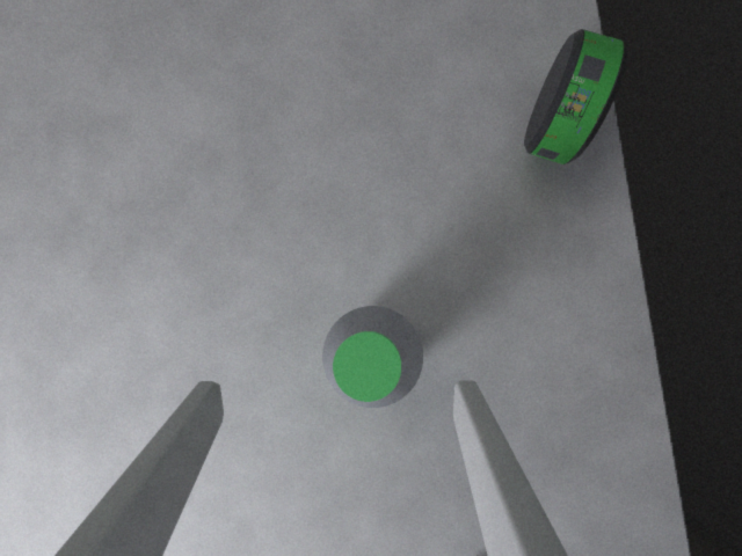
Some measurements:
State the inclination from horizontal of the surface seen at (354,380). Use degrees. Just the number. 0
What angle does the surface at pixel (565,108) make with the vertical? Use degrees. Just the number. 53
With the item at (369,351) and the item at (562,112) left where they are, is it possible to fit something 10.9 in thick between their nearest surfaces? No.
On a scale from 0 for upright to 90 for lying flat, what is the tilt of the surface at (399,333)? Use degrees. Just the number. 25
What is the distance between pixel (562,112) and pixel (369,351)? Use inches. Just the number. 8.1
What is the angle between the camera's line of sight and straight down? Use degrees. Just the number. 6
